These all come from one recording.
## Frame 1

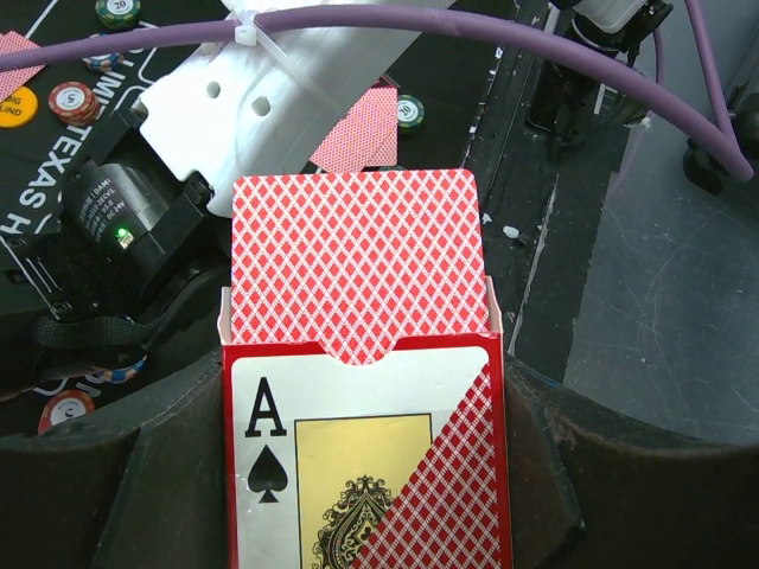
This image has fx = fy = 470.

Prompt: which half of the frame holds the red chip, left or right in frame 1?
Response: left

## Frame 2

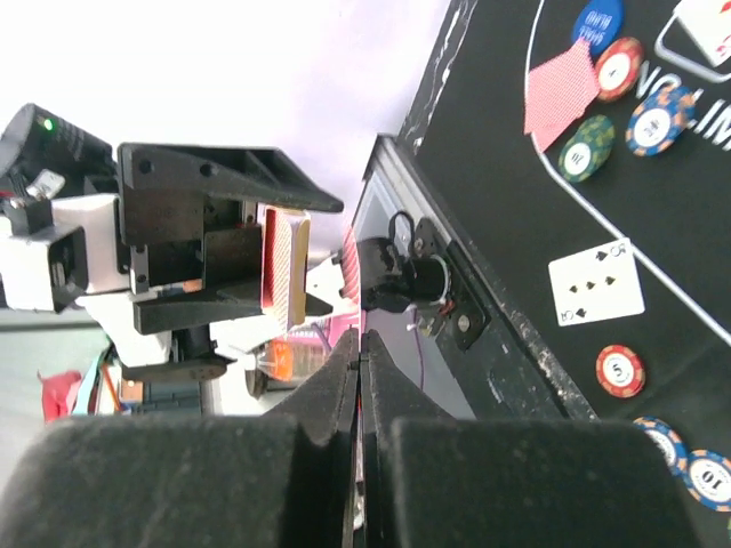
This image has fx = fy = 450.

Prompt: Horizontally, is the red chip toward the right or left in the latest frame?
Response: right

